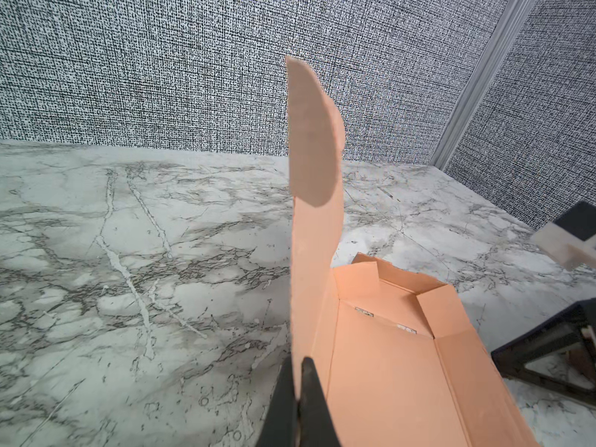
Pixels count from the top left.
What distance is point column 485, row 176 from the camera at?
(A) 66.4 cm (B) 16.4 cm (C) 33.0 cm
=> (A) 66.4 cm
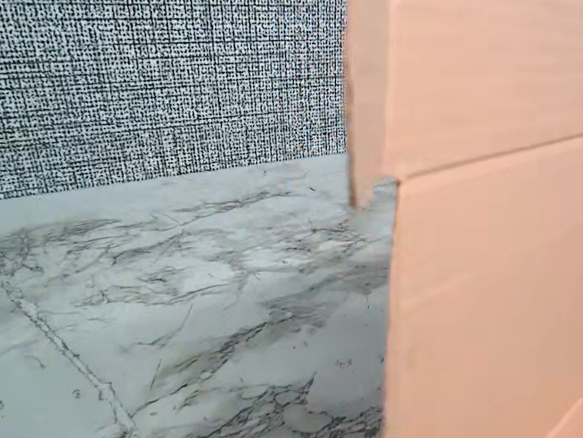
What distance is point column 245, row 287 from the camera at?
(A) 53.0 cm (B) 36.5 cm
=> (B) 36.5 cm
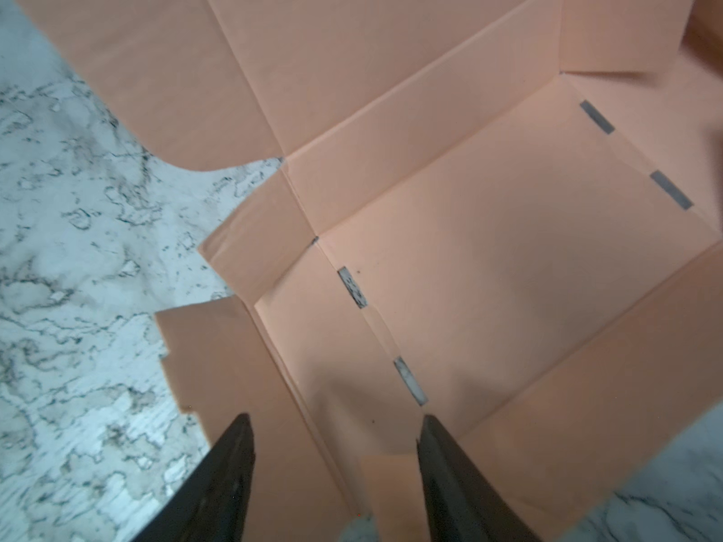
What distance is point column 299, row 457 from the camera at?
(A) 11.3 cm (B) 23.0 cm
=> (A) 11.3 cm
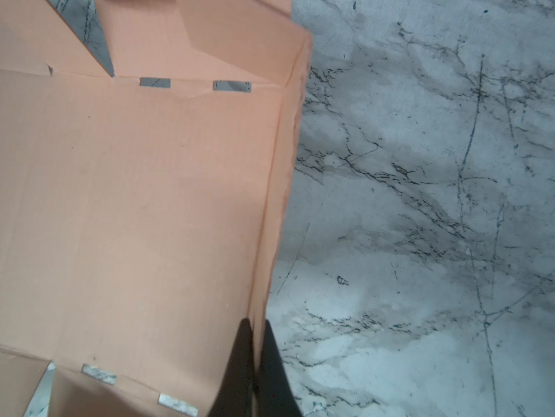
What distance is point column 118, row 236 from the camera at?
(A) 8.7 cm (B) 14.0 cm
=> (B) 14.0 cm
